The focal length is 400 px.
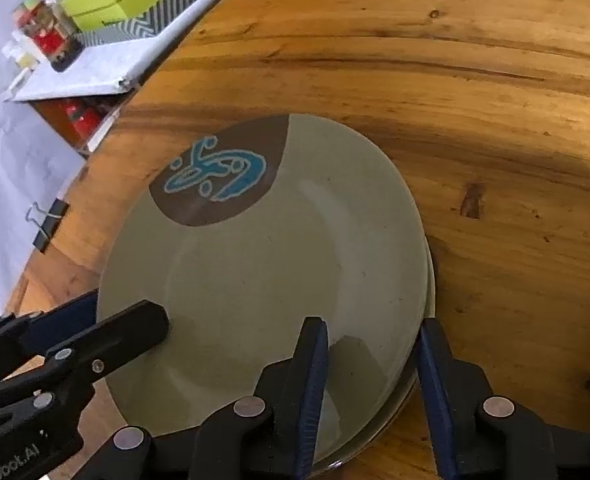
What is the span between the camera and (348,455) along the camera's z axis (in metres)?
0.12

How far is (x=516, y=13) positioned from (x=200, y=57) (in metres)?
0.28

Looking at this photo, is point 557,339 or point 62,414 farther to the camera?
point 557,339

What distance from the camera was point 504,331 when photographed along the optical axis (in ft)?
0.45

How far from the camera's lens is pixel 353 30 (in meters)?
0.27

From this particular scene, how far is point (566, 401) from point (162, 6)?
1.805ft

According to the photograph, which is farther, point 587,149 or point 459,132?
point 459,132

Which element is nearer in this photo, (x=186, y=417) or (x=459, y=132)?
(x=186, y=417)

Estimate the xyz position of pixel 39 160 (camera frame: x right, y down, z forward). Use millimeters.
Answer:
(-740, -210, 963)

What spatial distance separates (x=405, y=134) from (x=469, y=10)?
0.13m

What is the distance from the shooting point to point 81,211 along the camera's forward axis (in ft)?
1.01

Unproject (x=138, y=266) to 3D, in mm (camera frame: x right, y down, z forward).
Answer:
(-76, 13, 183)

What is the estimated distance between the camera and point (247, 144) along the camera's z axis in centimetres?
17.7

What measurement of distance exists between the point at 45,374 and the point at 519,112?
0.24m

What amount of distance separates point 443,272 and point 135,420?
0.14m

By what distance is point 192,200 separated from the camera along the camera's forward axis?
185 mm

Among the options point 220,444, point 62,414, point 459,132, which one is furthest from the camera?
point 459,132

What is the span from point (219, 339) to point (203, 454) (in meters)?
0.09

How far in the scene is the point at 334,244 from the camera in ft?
0.49

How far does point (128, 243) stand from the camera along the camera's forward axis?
0.19 m

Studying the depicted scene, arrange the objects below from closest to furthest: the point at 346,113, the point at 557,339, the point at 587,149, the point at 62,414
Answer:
the point at 62,414
the point at 557,339
the point at 587,149
the point at 346,113

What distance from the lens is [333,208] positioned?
153mm

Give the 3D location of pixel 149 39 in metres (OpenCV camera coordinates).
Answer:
(-0.199, -0.254, 0.454)
